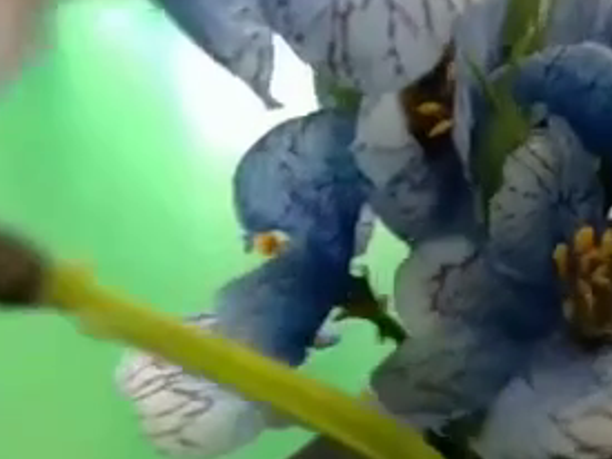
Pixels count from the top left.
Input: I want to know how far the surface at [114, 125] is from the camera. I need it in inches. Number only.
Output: 22.2
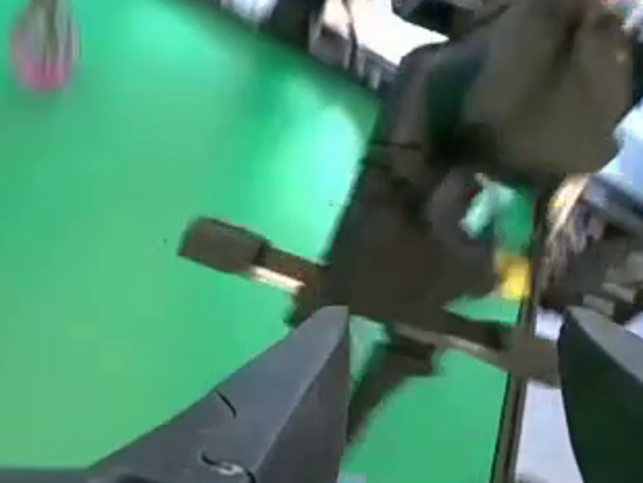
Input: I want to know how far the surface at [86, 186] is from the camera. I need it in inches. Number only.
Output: 23.4
